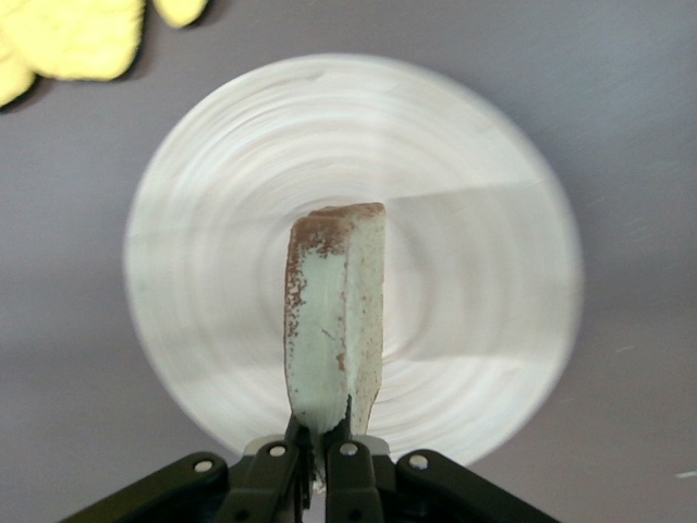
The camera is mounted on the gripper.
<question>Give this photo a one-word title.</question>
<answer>Grasp</answer>
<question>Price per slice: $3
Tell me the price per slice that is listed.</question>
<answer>The listed price is $3 per slice.</answer>
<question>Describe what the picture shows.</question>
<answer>A black gripper holds a pale wedge-like piece with brown edges over a round, whitish disc on a grey surface, with part of something yellow in the top left corner.</answer>
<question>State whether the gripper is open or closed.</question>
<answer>Closed on an object</answer>
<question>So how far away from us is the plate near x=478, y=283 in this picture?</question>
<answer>28.0 cm</answer>
